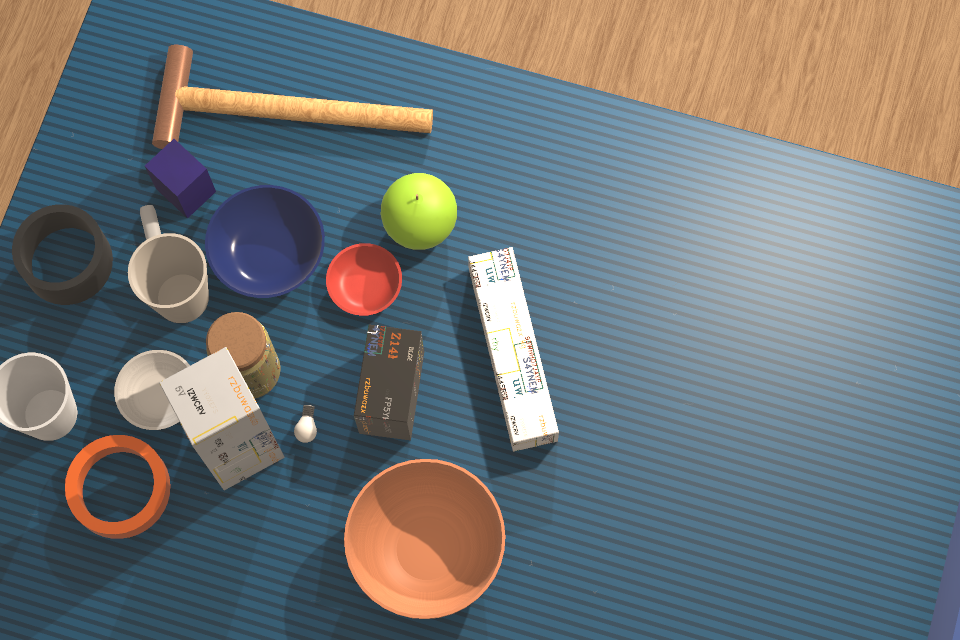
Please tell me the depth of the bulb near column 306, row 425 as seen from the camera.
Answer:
~1.82 metres
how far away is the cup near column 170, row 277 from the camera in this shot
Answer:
~1.88 metres
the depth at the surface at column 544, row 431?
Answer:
~1.80 metres
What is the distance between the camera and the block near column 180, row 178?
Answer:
~1.85 metres
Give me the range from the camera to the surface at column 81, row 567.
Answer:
~1.80 metres
